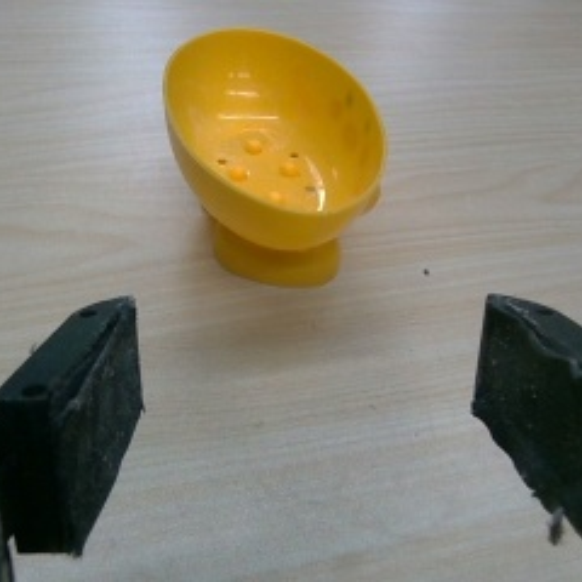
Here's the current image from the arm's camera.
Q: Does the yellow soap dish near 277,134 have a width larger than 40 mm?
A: yep
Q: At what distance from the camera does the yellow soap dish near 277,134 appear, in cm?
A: 21.9 cm
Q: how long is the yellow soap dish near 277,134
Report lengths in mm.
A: 101 mm
